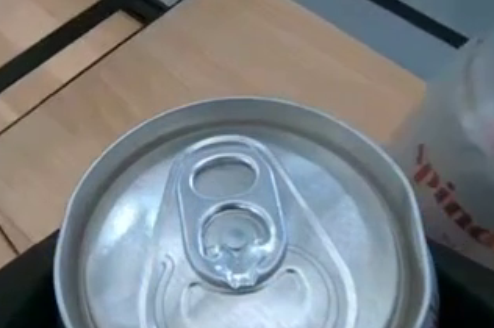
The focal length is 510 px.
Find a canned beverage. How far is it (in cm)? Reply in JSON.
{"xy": [246, 283], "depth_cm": 7.5}
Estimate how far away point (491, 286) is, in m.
0.079
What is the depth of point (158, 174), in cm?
9.3
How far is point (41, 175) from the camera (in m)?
0.231
